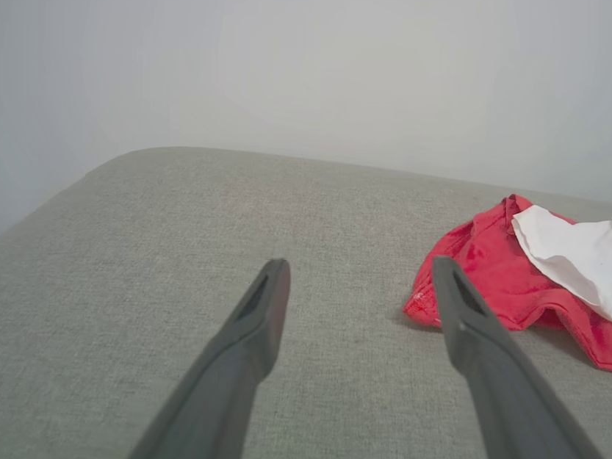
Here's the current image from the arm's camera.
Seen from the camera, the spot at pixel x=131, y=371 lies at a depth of 23 cm.
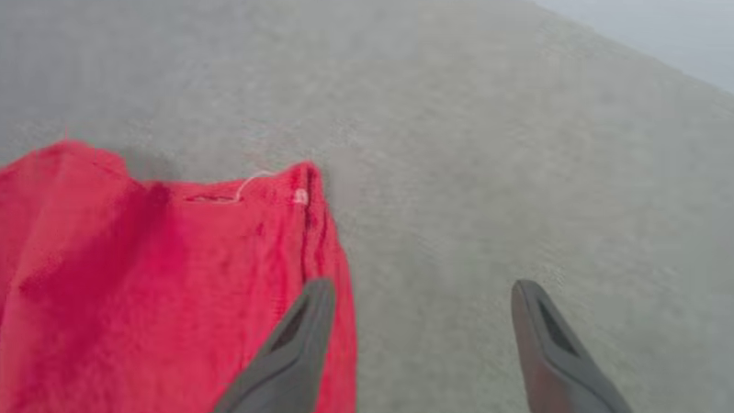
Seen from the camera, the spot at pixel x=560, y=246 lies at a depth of 22 cm.
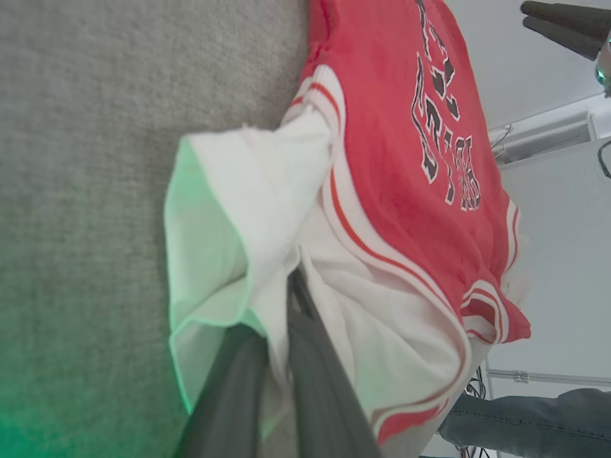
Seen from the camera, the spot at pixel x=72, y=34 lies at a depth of 6 cm.
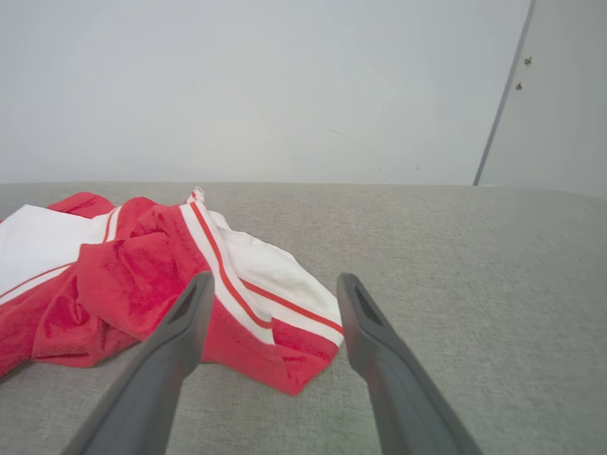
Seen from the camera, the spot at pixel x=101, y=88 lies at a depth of 48 cm.
